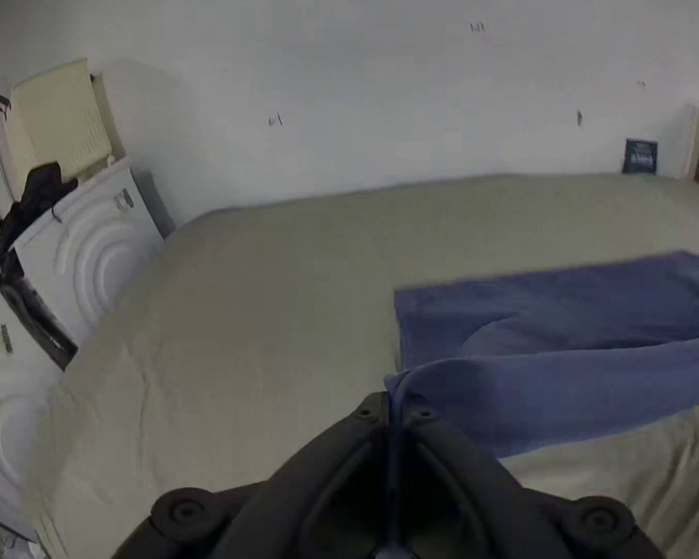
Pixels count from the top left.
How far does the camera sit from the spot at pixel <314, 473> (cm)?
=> Maybe 6.4 centimetres.
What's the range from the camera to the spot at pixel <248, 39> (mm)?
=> It's about 657 millimetres away.
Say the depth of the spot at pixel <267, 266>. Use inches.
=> The depth is 23.8 inches.
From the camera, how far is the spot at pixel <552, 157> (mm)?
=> Approximately 726 millimetres.
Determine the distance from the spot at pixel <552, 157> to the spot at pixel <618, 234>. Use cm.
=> Estimated: 44.2 centimetres.
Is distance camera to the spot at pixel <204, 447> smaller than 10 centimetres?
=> No.
